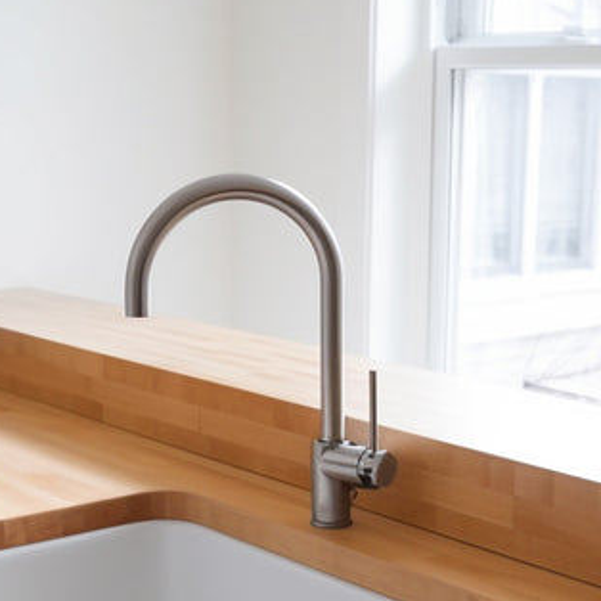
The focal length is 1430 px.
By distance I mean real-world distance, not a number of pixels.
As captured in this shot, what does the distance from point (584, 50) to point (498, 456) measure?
5.81 ft

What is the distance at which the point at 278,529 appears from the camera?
62.8 inches

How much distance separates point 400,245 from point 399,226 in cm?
5

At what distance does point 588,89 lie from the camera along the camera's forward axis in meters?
3.17

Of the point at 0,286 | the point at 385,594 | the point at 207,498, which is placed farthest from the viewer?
the point at 0,286

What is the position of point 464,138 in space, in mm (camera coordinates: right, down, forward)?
(381, -375, 3444)

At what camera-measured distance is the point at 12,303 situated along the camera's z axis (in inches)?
108

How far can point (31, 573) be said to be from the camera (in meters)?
1.66

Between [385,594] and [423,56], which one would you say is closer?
[385,594]

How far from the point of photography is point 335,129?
11.2 feet

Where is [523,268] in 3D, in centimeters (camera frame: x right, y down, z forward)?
(51, -7, 336)

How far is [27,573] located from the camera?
1.66 metres

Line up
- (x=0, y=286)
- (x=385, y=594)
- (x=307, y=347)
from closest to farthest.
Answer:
(x=385, y=594), (x=307, y=347), (x=0, y=286)

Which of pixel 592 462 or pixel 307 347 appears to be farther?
pixel 307 347

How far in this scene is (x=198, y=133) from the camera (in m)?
3.59

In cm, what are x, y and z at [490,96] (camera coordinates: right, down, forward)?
(44, -46, 339)

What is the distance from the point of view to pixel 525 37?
3277mm

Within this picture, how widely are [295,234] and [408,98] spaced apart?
41 centimetres

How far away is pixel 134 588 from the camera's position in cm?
175

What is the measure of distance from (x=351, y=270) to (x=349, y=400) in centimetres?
163

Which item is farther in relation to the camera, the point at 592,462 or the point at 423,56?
the point at 423,56

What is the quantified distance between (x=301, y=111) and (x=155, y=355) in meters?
1.47

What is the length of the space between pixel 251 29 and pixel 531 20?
0.71 m
